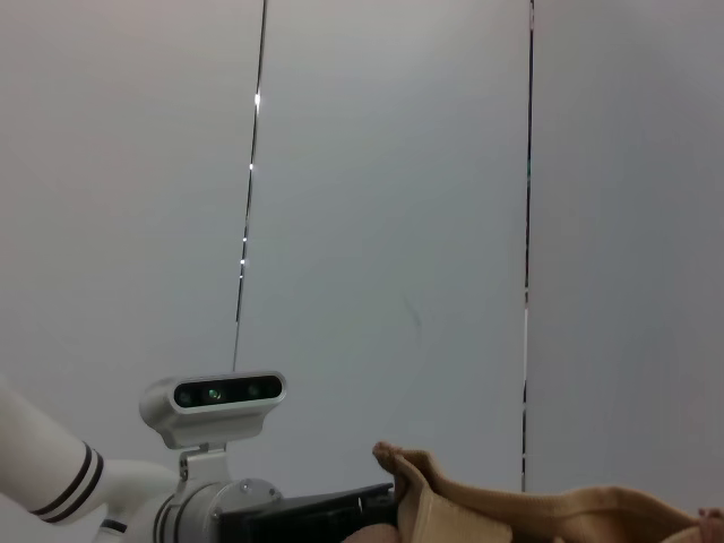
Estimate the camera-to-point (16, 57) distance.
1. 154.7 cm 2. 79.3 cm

2

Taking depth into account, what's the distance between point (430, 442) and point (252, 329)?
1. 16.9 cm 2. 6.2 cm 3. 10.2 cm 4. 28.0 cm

4

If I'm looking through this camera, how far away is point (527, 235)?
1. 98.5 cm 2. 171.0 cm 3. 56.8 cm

1

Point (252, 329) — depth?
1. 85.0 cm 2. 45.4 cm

1

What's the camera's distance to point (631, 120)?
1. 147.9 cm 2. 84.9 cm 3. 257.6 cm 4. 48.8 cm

2

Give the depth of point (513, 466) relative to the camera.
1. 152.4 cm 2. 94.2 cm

2

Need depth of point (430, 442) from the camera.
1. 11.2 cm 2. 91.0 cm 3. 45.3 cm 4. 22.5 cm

2

